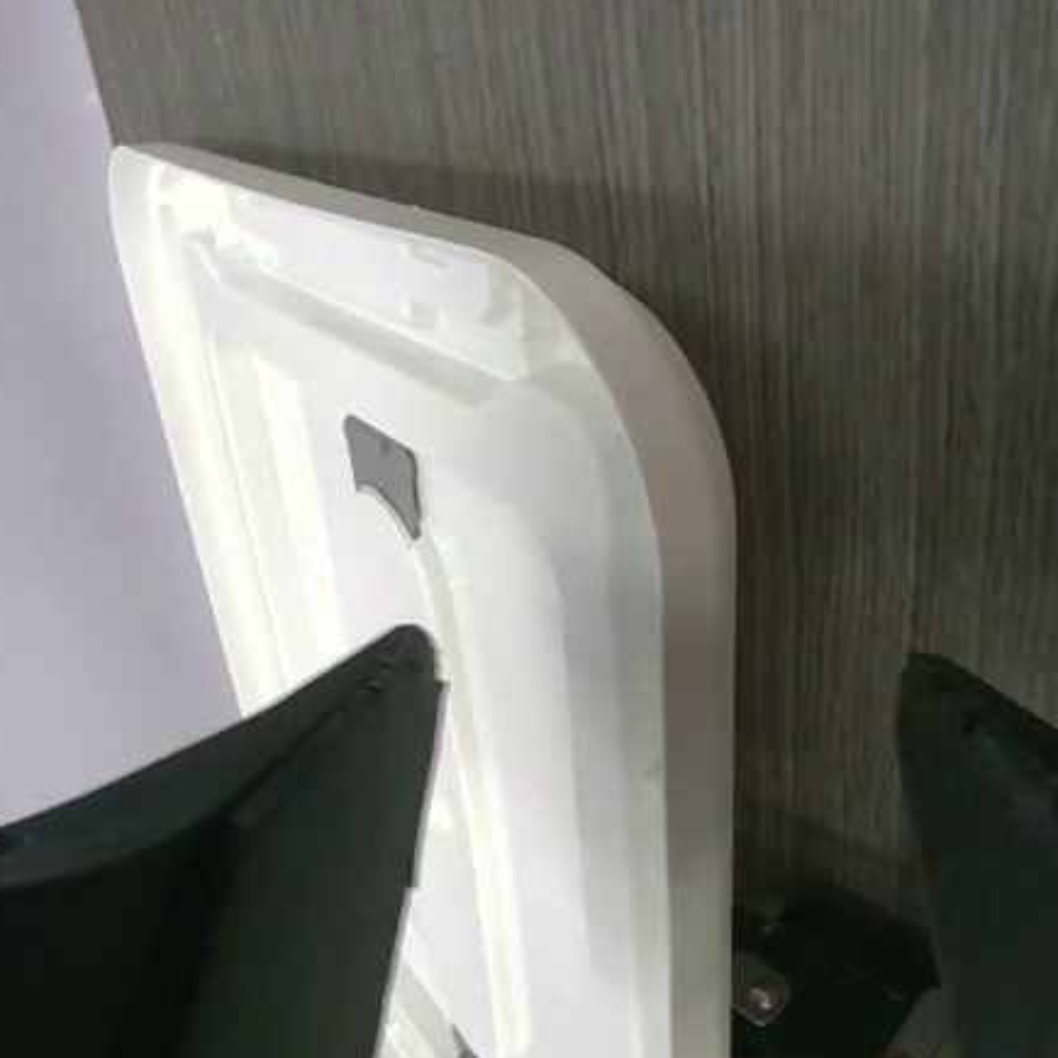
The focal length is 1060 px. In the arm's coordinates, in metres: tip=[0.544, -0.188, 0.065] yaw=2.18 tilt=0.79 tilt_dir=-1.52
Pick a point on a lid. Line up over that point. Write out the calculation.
Lid: pixel (454, 474)
Where the gripper would land: (664, 668)
Offset right in the picture ≈ -0.056 m
Offset up in the picture ≈ 0.010 m
Picture right, in the arm's axes = (cos(yaw), sin(yaw)) = (cos(2.18), sin(2.18)) = (-0.572, 0.820)
Picture up, in the arm's axes = (-sin(yaw), cos(yaw)) = (-0.820, -0.572)
Move = offset right * picture right + offset up * picture up = -0.056 * (-0.572, 0.820) + 0.010 * (-0.820, -0.572) = (0.024, -0.052) m
New position = tip + move = (0.544, -0.188) + (0.024, -0.052) = (0.568, -0.240) m
Length of the move = sqrt(0.024^2 + (-0.052)^2) = 0.057 m
Already lined up (within 0.02 m)? 0.057 >= 0.02, so no
